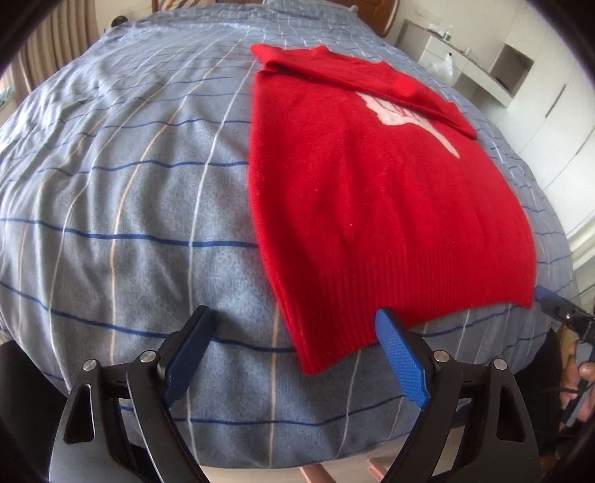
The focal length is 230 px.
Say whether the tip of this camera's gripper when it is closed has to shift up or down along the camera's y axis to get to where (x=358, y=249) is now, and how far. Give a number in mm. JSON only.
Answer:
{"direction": "up", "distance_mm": 33}

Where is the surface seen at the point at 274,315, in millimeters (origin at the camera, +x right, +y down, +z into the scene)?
(-9, 34, 107)

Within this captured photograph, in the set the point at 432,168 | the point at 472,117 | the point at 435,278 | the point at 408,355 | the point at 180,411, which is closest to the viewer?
the point at 408,355

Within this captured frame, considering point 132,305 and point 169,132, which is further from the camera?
point 169,132

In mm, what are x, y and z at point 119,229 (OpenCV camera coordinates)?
(-96, -9, 99)

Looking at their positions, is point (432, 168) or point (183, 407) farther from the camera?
point (432, 168)

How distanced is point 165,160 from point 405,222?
151 mm

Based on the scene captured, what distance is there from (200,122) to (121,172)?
0.069 metres

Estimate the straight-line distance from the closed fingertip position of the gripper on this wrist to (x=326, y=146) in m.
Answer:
0.101

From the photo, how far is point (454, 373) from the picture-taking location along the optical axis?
5.3 cm

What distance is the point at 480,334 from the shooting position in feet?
0.449

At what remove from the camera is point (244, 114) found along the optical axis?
0.155m

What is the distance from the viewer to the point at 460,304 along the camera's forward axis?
12.3 centimetres

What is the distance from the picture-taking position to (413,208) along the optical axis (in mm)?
127

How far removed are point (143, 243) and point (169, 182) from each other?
0.038 m

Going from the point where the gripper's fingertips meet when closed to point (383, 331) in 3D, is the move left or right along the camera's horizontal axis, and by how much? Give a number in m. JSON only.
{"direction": "right", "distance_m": 0.042}

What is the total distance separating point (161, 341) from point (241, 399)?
52mm

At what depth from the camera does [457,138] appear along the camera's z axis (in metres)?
0.223

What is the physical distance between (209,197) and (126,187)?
5.7 centimetres

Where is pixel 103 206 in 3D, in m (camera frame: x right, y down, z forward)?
(-0.114, -0.024, 0.101)

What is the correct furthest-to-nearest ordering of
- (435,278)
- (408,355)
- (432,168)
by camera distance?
(432,168)
(435,278)
(408,355)

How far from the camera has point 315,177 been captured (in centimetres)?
12.2

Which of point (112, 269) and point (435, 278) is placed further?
point (435, 278)

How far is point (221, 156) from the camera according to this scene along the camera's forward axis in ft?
0.421

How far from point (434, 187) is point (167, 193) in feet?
0.574

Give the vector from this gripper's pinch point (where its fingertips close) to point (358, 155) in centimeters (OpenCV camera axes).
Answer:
(4.2, -9.4, 0.7)

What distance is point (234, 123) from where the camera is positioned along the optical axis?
0.147m
